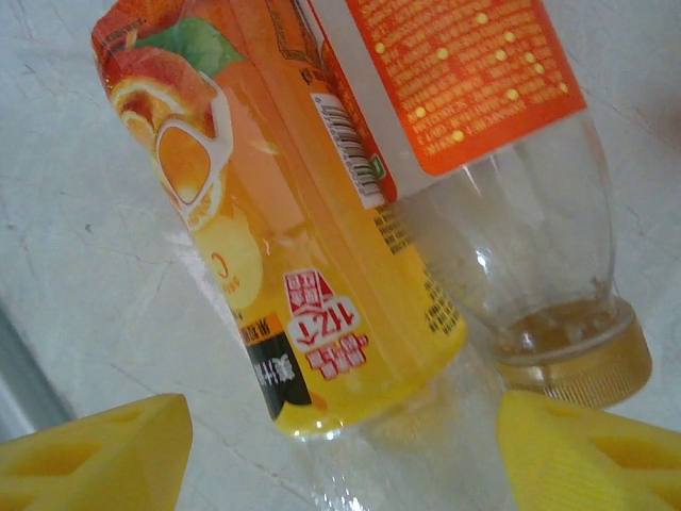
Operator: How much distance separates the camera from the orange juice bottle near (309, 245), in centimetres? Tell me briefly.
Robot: Roughly 10.1 cm from the viewpoint.
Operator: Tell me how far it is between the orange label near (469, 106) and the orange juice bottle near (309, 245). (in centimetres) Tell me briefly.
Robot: ~4.8 cm
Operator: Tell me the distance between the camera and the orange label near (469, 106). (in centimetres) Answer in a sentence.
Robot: It's 9.4 cm away.
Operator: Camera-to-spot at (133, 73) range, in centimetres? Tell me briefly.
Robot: About 10.6 cm from the camera.
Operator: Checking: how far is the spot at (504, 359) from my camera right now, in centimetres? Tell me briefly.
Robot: Maybe 12.2 cm.
